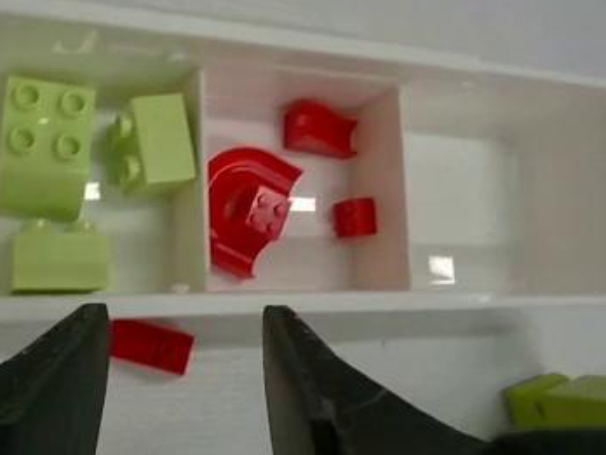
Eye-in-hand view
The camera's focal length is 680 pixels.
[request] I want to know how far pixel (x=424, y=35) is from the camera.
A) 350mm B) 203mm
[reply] A
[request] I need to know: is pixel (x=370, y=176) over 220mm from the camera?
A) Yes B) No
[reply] A
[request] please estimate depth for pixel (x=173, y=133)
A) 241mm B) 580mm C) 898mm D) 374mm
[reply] A
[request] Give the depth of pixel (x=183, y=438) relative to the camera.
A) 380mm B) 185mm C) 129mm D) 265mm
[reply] D
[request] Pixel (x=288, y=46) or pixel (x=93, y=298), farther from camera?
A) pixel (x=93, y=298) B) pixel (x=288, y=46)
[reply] B
